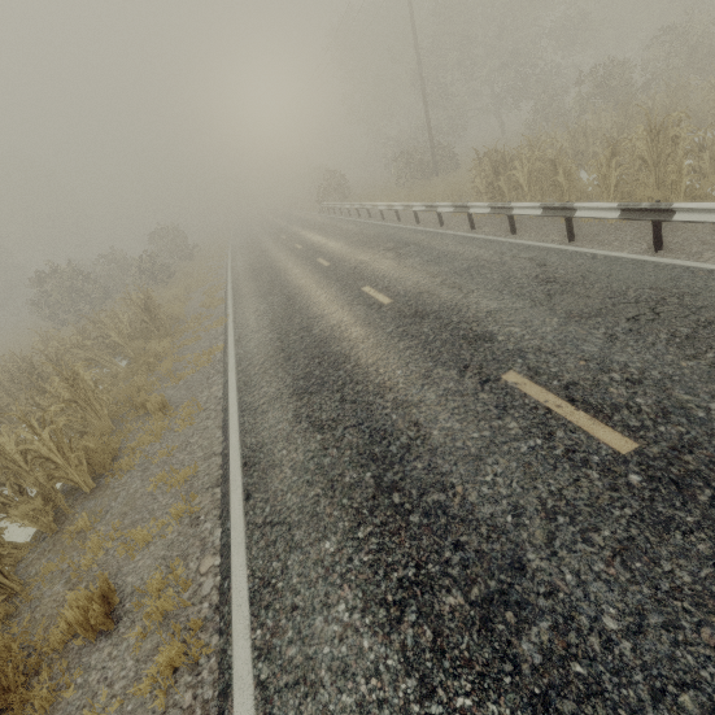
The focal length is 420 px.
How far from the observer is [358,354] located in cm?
717

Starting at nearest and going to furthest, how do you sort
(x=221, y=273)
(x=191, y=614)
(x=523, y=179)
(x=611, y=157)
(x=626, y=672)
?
(x=626, y=672) < (x=191, y=614) < (x=611, y=157) < (x=523, y=179) < (x=221, y=273)

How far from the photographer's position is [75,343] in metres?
12.9

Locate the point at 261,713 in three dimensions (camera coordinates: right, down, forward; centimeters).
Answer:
(-67, 246, 302)

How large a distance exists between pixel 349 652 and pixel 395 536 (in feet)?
3.09

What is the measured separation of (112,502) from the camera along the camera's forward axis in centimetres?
640

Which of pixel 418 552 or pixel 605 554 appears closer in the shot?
pixel 605 554

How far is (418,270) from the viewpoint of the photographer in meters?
10.1

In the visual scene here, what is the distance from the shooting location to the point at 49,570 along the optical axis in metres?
5.51

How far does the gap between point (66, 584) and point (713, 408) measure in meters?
7.19

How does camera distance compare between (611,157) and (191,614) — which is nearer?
(191,614)

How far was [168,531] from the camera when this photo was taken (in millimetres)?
5349

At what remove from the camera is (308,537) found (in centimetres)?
416

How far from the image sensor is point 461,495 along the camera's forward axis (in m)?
3.86

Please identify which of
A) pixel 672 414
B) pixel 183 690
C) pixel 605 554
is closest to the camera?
pixel 605 554

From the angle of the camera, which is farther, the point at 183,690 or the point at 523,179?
the point at 523,179

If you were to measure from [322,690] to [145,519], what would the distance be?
380cm

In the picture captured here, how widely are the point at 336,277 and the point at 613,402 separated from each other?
30.1ft

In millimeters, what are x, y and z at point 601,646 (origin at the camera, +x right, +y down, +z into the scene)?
(1453, 1714, 2543)

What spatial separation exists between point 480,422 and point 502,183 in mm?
10287

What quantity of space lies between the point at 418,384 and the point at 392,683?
3.41 metres

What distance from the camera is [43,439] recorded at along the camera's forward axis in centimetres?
642
